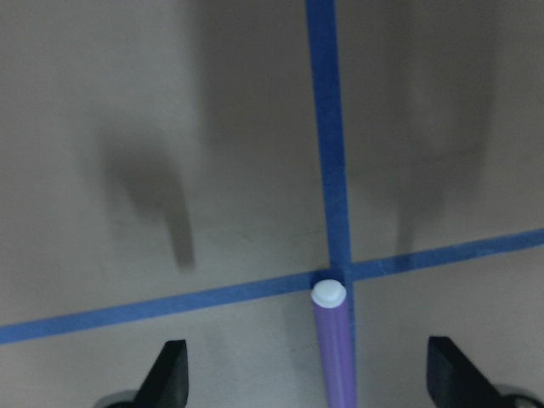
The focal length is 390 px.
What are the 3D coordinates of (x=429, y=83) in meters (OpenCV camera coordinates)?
(0.057, -0.045, 0.147)

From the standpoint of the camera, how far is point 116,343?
183mm

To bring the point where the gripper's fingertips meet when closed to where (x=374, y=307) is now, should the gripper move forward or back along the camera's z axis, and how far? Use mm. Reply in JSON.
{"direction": "forward", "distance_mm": 34}

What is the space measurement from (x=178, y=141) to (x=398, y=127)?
0.275 feet

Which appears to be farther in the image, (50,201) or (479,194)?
(479,194)

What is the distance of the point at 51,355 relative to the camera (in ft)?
0.593

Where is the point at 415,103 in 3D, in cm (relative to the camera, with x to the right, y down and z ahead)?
(5.3, -3.8, 14.9)

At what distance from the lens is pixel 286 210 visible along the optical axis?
0.534ft

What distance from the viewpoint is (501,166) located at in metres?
0.167

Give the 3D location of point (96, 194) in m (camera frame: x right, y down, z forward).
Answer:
(-0.068, -0.003, 0.148)

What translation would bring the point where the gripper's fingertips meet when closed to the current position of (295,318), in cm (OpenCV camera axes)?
(-0.2, -0.3, 3.0)

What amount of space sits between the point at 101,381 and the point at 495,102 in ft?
0.712

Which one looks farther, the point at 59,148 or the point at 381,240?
the point at 381,240

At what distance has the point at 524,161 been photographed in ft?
0.551

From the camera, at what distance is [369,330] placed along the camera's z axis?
201 millimetres

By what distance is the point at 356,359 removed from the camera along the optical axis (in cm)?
20.9

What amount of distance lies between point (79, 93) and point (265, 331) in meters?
0.131

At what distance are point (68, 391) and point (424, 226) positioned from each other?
0.618ft

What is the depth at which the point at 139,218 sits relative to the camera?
15.5cm

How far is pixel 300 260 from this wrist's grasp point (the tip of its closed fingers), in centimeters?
3.6

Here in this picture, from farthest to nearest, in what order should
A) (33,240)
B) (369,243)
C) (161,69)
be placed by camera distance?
1. (369,243)
2. (33,240)
3. (161,69)

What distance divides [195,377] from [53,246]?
0.097 metres

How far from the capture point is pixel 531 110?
6.21 inches

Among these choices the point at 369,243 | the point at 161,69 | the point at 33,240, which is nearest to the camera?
the point at 161,69

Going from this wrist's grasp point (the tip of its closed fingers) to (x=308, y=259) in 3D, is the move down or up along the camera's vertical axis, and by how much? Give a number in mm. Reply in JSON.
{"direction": "up", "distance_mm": 33}
